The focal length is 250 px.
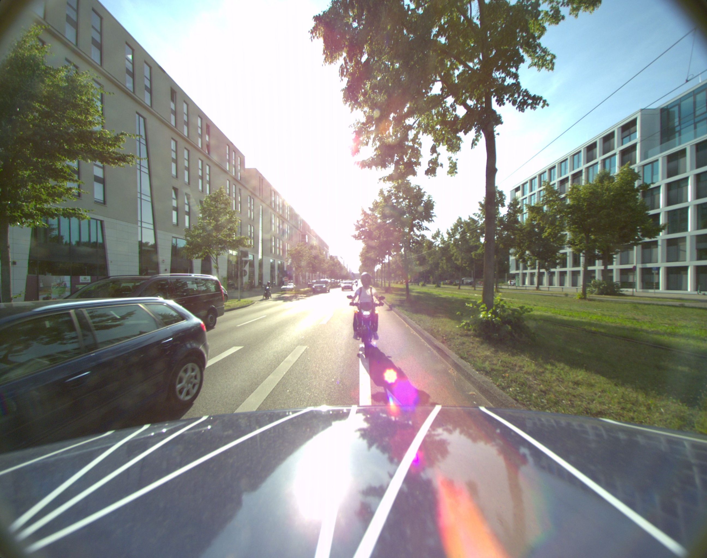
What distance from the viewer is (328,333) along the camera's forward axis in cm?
786

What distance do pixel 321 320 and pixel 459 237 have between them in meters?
30.2

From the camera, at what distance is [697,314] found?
9752 mm

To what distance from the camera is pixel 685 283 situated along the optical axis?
94.2 ft

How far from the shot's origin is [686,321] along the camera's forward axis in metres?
8.72

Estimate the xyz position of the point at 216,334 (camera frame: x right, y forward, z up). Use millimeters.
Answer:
(-4632, 8311, -1781)

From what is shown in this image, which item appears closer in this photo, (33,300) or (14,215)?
(14,215)

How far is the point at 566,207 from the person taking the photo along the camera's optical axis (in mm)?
15918

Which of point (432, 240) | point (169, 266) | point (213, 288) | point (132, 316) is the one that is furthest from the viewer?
point (432, 240)

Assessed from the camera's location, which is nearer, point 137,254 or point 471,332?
point 471,332

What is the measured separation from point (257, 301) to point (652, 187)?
4988 centimetres

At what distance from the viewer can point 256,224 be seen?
5192 cm

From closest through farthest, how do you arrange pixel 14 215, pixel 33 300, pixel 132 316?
pixel 132 316 → pixel 14 215 → pixel 33 300

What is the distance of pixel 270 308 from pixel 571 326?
14.6 meters

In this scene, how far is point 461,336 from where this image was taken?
607cm

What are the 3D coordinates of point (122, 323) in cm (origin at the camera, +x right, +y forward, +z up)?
(-247, 264, -44)

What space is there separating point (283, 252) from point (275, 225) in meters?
8.82

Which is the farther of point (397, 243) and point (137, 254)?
point (137, 254)

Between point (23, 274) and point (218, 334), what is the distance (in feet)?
61.7

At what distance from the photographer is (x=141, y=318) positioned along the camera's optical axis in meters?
2.82

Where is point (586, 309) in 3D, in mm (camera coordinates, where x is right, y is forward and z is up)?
(11496, 12352, -1379)

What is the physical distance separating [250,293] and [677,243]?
175ft

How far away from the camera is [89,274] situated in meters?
20.3
